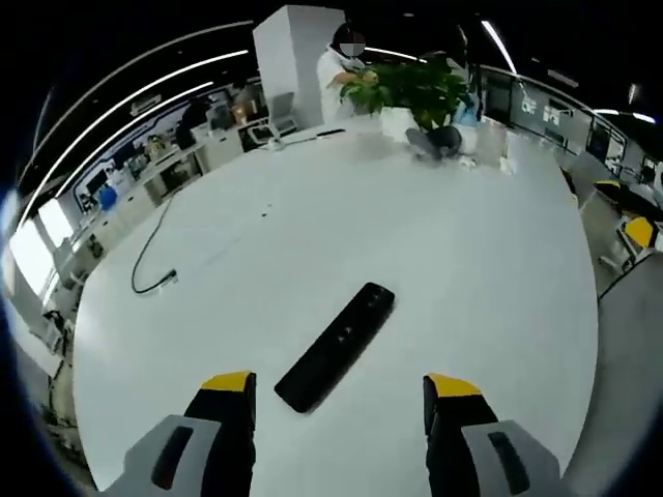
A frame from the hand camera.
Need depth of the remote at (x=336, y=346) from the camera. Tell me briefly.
From the lens, the remote at (x=336, y=346) is about 7.7 in away.
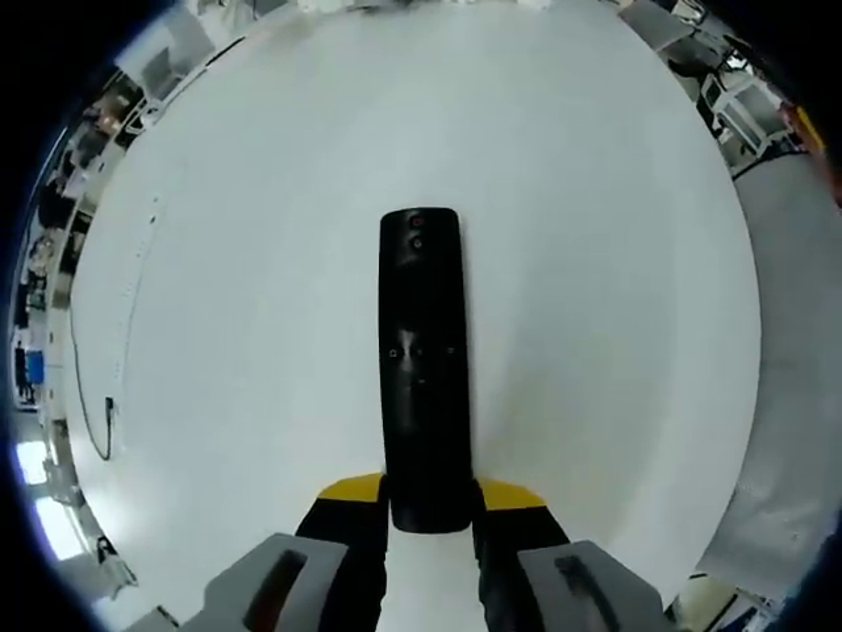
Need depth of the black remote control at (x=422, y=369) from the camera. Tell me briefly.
From the lens, the black remote control at (x=422, y=369) is about 4.2 in away.
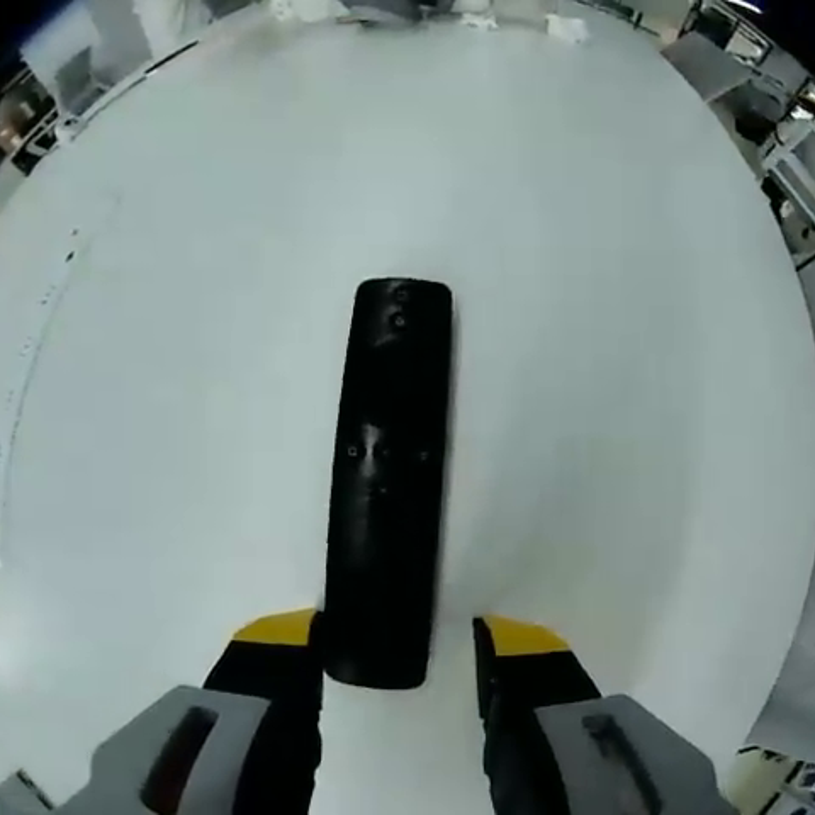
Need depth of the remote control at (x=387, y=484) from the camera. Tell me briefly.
From the lens, the remote control at (x=387, y=484) is about 4.2 in away.
